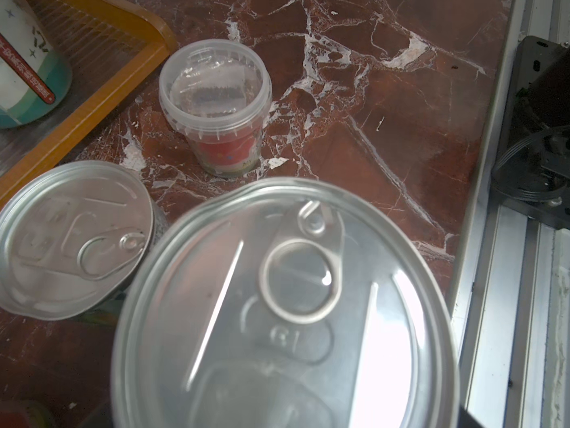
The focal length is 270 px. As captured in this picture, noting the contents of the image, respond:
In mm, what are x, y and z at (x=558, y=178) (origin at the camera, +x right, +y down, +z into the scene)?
(209, -26, 212)

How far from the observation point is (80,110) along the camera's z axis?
203mm

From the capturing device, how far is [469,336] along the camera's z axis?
0.179 meters

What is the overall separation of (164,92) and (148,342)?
5.58 inches

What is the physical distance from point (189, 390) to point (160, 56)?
0.831ft

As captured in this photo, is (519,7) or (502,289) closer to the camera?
(502,289)

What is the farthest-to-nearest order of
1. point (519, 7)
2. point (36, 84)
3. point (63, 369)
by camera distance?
1. point (519, 7)
2. point (36, 84)
3. point (63, 369)

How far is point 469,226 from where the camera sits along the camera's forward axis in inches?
8.26

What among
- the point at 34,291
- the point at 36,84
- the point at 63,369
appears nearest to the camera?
the point at 34,291

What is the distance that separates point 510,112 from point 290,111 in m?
0.195

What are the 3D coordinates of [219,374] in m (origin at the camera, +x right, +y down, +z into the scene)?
(-0.015, 0.035, 0.063)

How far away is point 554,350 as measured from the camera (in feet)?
0.579

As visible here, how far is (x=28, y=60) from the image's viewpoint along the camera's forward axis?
7.13 inches

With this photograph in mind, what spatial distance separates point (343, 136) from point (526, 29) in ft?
0.864

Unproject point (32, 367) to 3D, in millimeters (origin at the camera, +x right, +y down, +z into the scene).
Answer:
(-149, 85, 157)

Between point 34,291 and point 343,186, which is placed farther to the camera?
point 343,186

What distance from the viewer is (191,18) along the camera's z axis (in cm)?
28.8

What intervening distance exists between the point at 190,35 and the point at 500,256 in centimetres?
33.5

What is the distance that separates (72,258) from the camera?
0.416 ft

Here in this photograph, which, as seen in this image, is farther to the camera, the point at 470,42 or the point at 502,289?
the point at 470,42

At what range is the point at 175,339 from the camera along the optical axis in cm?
6.4

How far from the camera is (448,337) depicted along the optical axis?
69mm

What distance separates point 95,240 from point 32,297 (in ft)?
0.105
